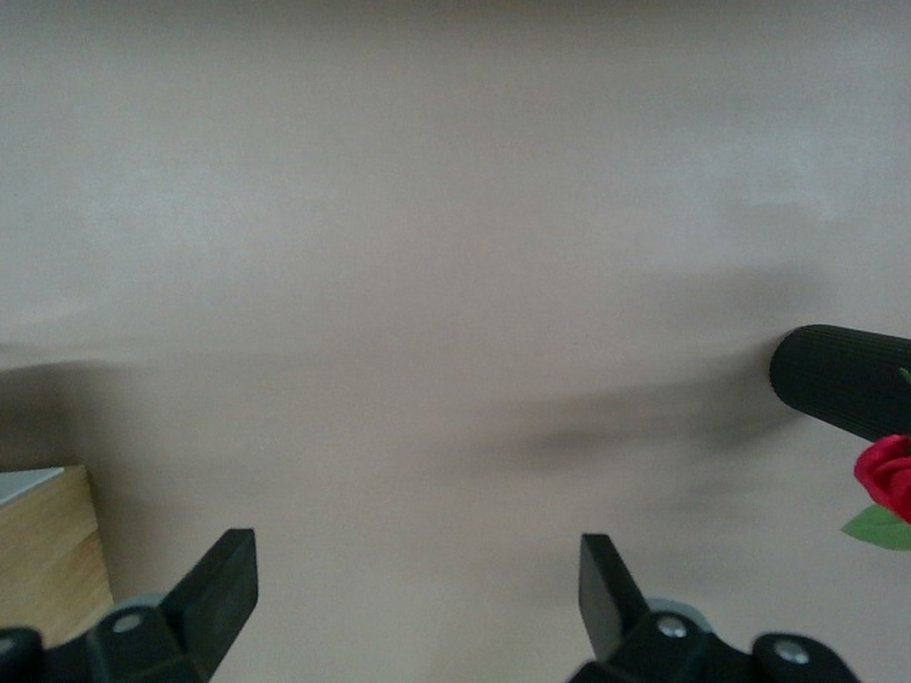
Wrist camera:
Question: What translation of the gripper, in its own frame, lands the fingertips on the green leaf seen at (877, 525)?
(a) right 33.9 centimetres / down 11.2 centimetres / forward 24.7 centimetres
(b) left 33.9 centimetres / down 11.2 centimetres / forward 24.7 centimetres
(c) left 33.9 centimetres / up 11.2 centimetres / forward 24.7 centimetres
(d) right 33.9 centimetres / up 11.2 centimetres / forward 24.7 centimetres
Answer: (a) right 33.9 centimetres / down 11.2 centimetres / forward 24.7 centimetres

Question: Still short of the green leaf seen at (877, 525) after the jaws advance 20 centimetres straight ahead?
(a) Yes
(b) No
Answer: (a) Yes

